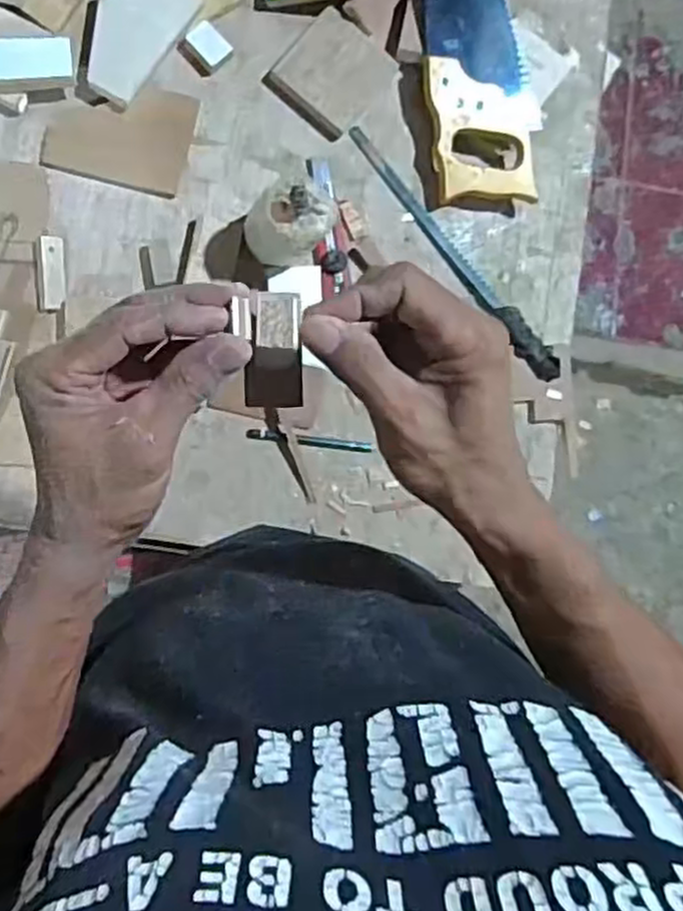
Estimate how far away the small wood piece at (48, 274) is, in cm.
68.9
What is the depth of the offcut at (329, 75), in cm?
73.3
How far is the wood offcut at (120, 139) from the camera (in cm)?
71.4
